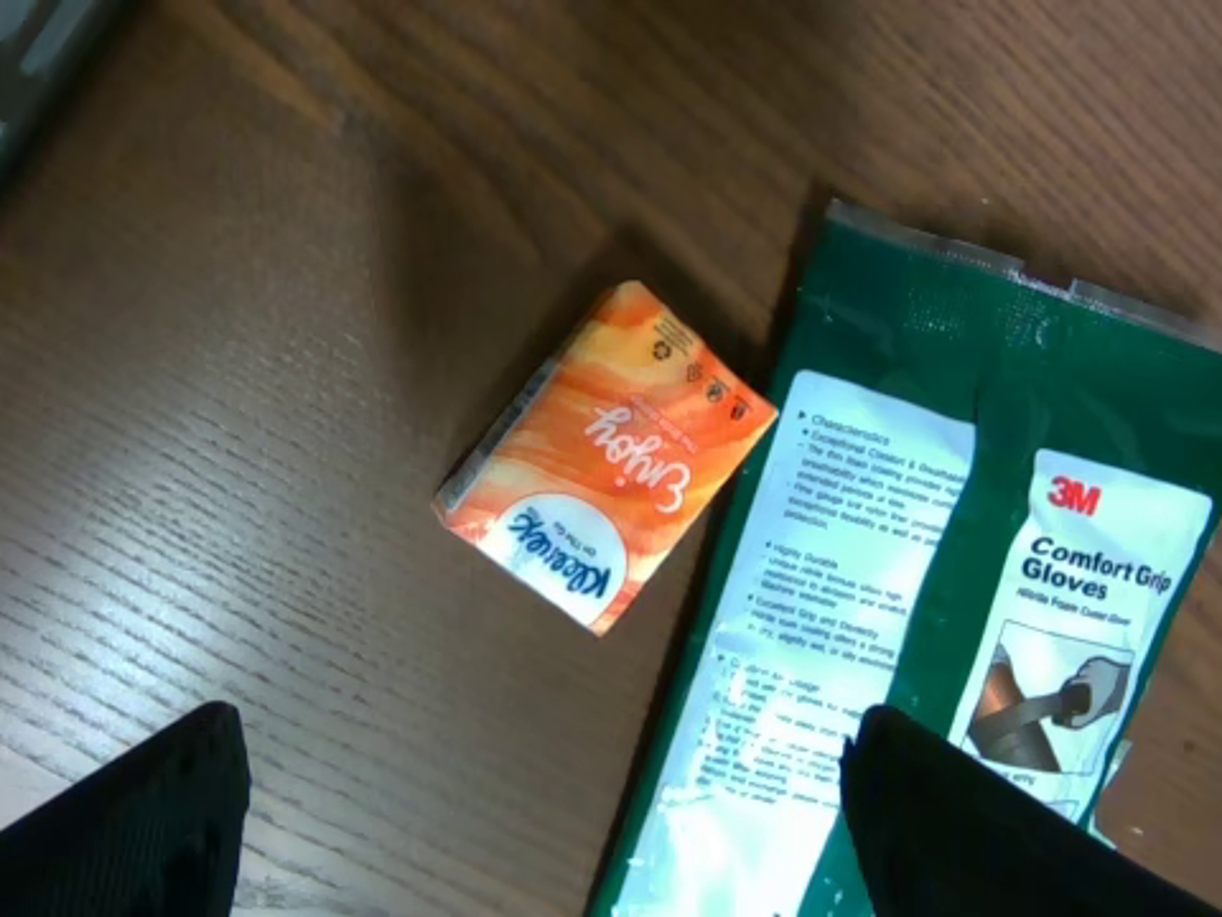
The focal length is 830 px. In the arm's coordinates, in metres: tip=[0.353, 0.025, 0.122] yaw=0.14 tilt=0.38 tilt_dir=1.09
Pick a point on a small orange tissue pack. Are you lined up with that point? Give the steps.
Small orange tissue pack: at (614, 447)
Where the gripper would land: (421, 512)
Offset right in the image ≈ 0.044 m
Offset up in the image ≈ 0.021 m
Image right, in the arm's axes = (cos(yaw), sin(yaw)) = (cos(0.14), sin(0.14)) = (0.990, 0.140)
Image up, in the arm's axes = (-sin(yaw), cos(yaw)) = (-0.140, 0.990)
Move = offset right × image right + offset up × image up = 0.044 × (0.990, 0.140) + 0.021 × (-0.140, 0.990) = (0.041, 0.027) m
New position = tip + move = (0.353, 0.025) + (0.041, 0.027) = (0.394, 0.052) m
Distance to move = √(0.041² + 0.027²) = 0.049 m
Lined up (within 0.02 m)? 0.049 ≥ 0.02, so no
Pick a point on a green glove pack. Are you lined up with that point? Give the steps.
Green glove pack: at (986, 482)
Where the gripper would land: (421, 512)
Offset right in the image ≈ 0.147 m
Offset up in the image ≈ 0.010 m
Image right, in the arm's axes = (cos(yaw), sin(yaw)) = (cos(0.14), sin(0.14)) = (0.990, 0.140)
Image up, in the arm's axes = (-sin(yaw), cos(yaw)) = (-0.140, 0.990)
Move = offset right × image right + offset up × image up = 0.147 × (0.990, 0.140) + 0.010 × (-0.140, 0.990) = (0.144, 0.030) m
New position = tip + move = (0.353, 0.025) + (0.144, 0.030) = (0.497, 0.055) m
Distance to move = √(0.144² + 0.030²) = 0.147 m
Lined up (within 0.02 m)? 0.147 ≥ 0.02, so no
